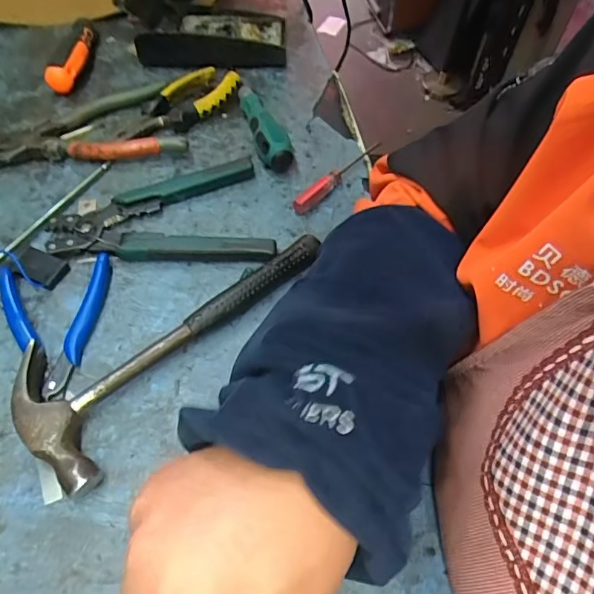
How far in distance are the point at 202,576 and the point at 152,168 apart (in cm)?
38.1

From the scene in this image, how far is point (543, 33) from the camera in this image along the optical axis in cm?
179.3

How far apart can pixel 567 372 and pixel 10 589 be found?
0.320 m

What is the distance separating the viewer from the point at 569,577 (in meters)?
0.204

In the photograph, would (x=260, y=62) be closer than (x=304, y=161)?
No

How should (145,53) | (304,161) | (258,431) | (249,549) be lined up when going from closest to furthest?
(249,549), (258,431), (304,161), (145,53)

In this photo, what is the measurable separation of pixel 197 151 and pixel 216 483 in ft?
1.173

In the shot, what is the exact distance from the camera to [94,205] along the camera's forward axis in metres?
0.437

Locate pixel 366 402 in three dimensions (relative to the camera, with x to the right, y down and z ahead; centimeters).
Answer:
(3.0, 4.6, 21.9)

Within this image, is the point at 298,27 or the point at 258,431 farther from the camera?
the point at 298,27

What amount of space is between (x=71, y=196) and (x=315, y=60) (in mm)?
327

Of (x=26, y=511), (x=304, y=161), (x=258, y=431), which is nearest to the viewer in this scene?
(x=258, y=431)

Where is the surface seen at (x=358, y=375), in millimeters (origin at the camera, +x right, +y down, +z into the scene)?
(28, 35, 227)

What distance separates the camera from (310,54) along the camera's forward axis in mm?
598

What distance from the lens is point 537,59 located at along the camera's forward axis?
190.2cm

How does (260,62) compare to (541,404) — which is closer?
(541,404)

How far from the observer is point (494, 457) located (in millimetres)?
232

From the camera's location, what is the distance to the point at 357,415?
214 mm

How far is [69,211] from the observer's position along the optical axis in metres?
0.433

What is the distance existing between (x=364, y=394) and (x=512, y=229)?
0.386 feet

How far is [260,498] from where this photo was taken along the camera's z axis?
20.1 centimetres

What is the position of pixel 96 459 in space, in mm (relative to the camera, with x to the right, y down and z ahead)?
(-131, 106, 329)

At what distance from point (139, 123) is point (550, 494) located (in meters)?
0.459
